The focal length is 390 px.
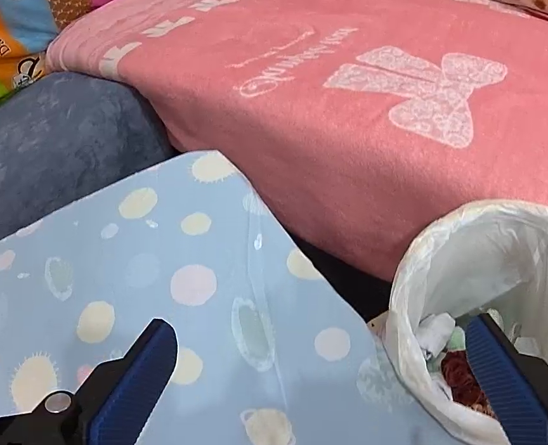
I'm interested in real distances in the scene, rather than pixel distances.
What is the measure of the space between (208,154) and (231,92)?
0.100m

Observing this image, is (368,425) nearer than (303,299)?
Yes

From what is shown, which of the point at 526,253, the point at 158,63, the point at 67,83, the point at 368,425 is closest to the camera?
the point at 368,425

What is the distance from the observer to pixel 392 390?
0.895 ft

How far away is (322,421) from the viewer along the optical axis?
0.264 meters

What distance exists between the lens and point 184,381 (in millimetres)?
298

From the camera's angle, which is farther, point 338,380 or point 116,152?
point 116,152

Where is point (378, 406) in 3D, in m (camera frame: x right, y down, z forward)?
(0.076, 0.141, 0.265)

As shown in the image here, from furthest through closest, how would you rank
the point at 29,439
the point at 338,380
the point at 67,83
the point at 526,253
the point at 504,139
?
1. the point at 67,83
2. the point at 504,139
3. the point at 526,253
4. the point at 338,380
5. the point at 29,439

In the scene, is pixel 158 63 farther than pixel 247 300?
Yes

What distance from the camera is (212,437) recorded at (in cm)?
26.4

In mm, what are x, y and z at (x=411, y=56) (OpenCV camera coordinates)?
(214, -265, 553)

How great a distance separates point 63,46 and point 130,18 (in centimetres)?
19.4

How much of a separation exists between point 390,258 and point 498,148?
0.207m

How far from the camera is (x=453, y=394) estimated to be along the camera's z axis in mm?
365

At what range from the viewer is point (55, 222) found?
450mm

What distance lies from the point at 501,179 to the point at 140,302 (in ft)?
1.271

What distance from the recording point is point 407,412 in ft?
0.847

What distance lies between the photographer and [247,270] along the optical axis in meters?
0.371

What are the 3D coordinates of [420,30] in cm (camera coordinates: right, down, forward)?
(26.6, -35.8, 62.6)

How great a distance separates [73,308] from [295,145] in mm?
329

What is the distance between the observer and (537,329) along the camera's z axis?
395 mm

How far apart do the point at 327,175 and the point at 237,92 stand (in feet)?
0.581
